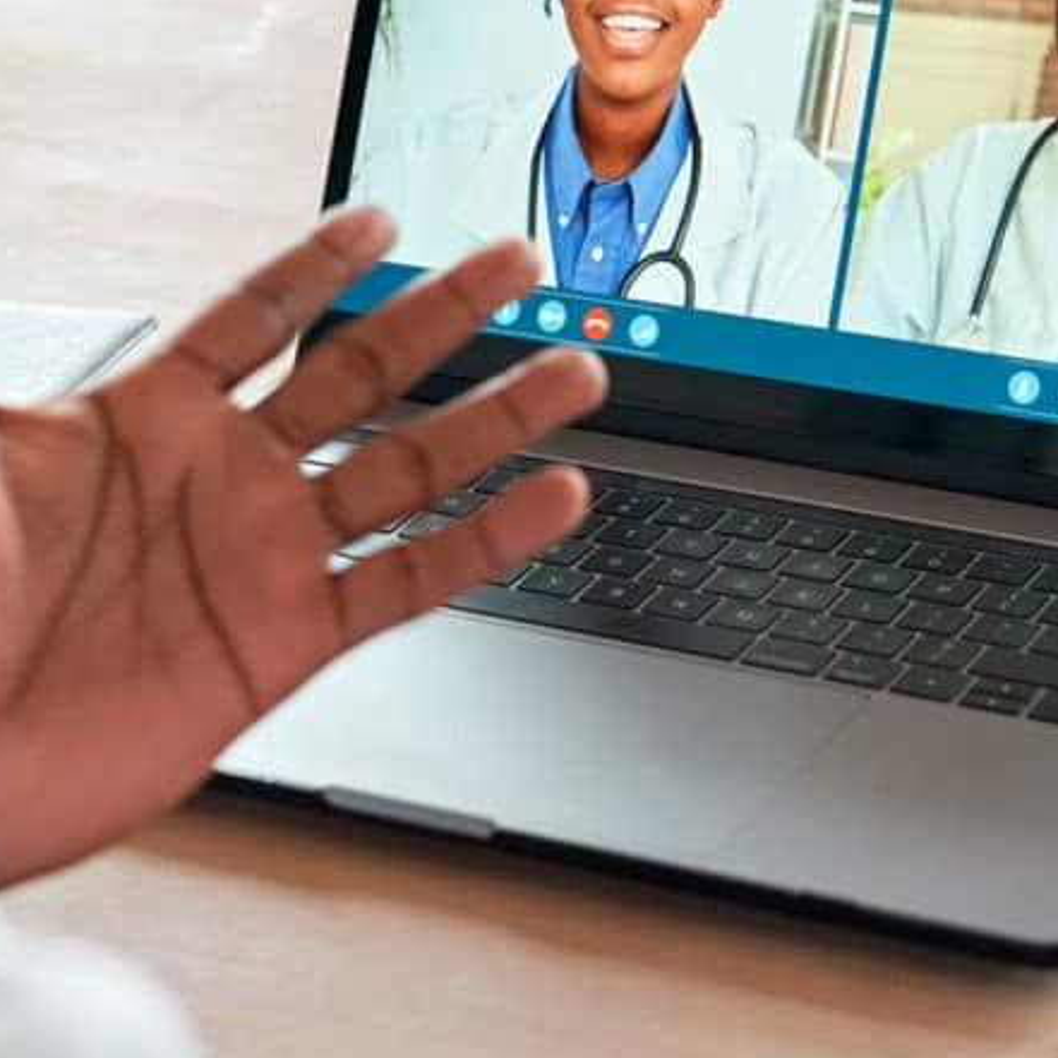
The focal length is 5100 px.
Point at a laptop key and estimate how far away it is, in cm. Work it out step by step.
Position in the image: (605, 622)
Edges: (454, 600), (747, 646)
Size in pixels = √((747 - 454)² + (646 - 600)²) = 297 px
Actual size ≈ 8.1 cm
Depth = focal length · actual size / size in pixels = 5100 · 8.1 / 297 = 139.1 cm
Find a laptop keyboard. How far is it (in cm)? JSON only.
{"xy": [840, 596], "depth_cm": 140.1}
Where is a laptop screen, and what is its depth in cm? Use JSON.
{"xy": [927, 77], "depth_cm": 145.2}
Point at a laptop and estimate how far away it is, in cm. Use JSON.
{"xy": [898, 260], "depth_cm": 146.0}
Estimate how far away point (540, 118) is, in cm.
150.2
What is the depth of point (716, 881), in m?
1.290
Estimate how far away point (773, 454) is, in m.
1.475
